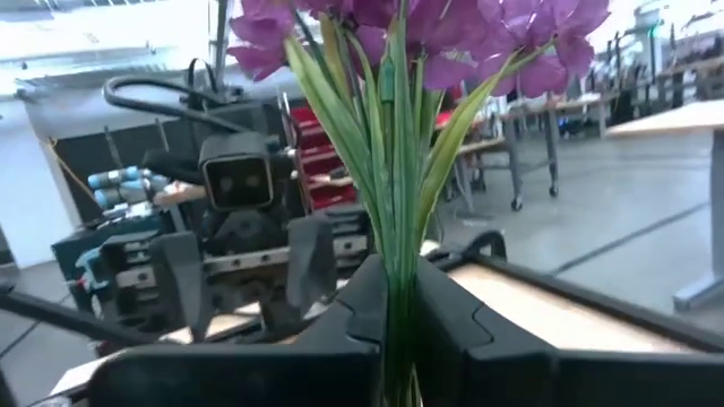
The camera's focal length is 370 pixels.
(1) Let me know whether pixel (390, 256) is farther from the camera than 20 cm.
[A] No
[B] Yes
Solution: [A] No
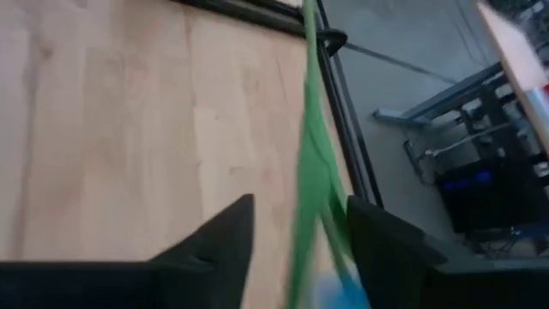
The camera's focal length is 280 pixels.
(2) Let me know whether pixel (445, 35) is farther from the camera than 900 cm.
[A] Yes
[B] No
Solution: [B] No
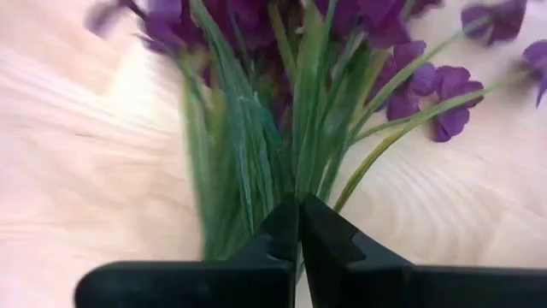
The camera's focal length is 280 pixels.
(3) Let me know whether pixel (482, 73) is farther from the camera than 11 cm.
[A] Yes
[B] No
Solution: [A] Yes
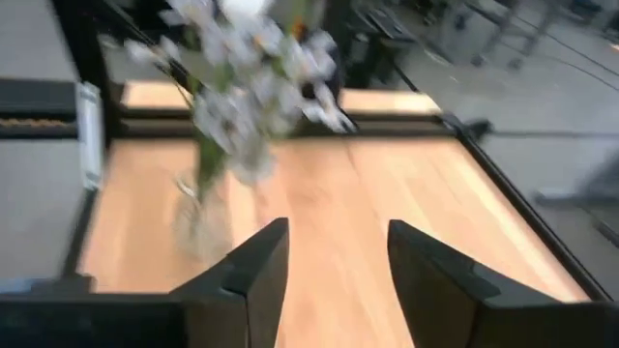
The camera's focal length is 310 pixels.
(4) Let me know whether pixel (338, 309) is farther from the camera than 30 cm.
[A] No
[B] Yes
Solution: [B] Yes
